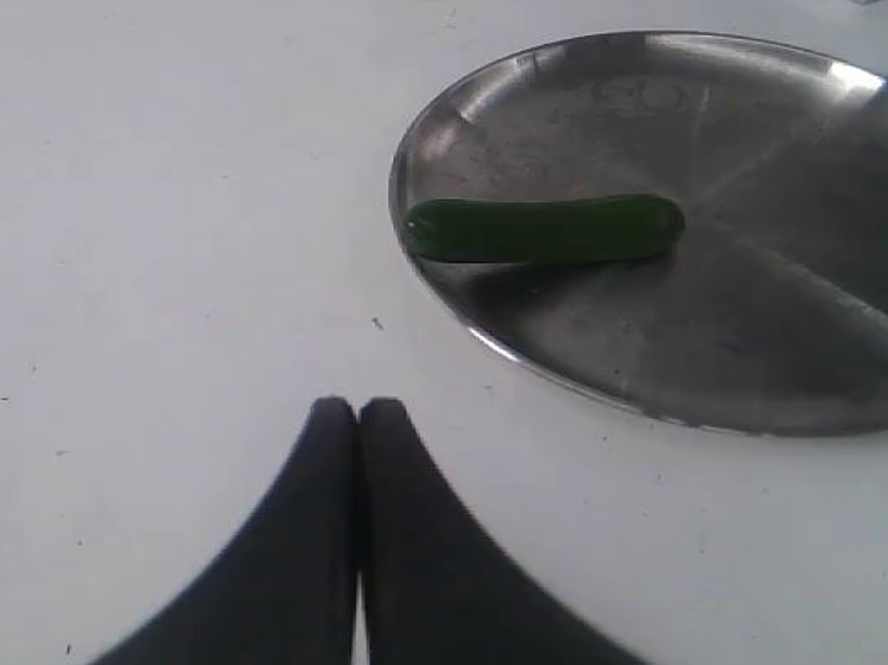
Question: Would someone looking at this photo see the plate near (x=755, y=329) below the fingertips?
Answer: no

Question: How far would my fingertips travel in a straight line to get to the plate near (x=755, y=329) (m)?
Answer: 0.227

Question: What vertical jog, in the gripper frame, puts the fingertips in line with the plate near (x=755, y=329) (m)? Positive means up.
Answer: -0.062

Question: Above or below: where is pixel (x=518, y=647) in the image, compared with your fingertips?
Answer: below

